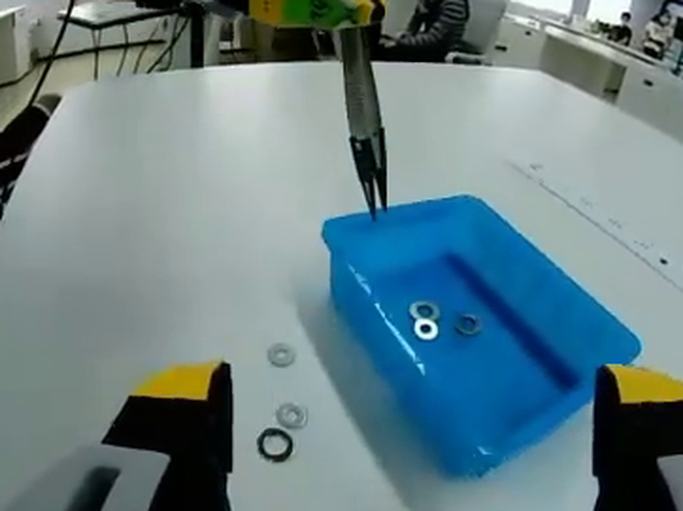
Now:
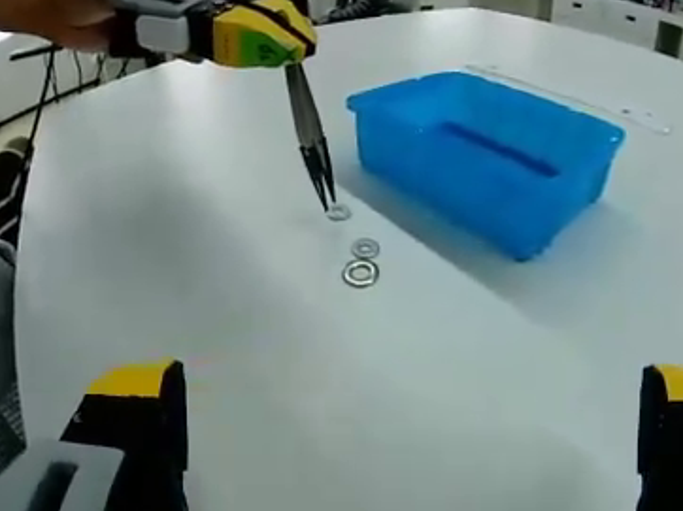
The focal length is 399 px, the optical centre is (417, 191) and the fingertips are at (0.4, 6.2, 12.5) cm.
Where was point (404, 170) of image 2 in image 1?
[369, 326]
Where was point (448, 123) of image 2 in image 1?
[450, 256]
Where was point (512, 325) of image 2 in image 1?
out of view
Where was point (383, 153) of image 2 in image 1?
[350, 299]
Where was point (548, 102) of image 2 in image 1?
[561, 273]
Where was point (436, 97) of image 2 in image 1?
[440, 225]
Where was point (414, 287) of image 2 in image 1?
[325, 481]
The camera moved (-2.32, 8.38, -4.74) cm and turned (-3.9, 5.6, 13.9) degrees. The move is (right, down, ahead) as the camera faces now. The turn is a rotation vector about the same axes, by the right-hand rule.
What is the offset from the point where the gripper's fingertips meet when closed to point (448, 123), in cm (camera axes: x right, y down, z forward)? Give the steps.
Same point in image 1: (450, 256)
Lens distortion: small
With the camera's turn undone = (450, 256) rotated by (3.9, -5.6, -13.9) degrees = (422, 223)
Parallax in y = 223 - 123 = 100 px
Pixels from centre = 223 - 191 = 32 px
Depth = (focal length * move down - pixels from centre * move ahead) / parallax = (399 * 8.38 - 32 * (-4.74)) / 100 = (3343.62 - (-151.68)) / 100 = 3495.3 / 100 = 35.0 cm
Right of the camera: about 2.7 cm
Down from the camera: about -6.1 cm
Offset = (right, down, depth) - fingertips = (2.7, -6.1, 35.0) - (0.4, 6.2, 12.5) = (2.3, -12.3, 22.5) cm
Would closing now pinch that exact spot? no
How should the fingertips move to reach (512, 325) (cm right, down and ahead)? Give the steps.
Same point in image 1: out of view, so can't triangulate
Depth: about 17.8 cm
Right of the camera: about 4.5 cm
Down from the camera: about 6.3 cm
Offset = (right, down, depth) - fingertips = (4.5, 6.3, 17.8) - (0.4, 6.2, 12.5) = (4.1, 0.1, 5.3) cm
Would closing now pinch that exact spot? no
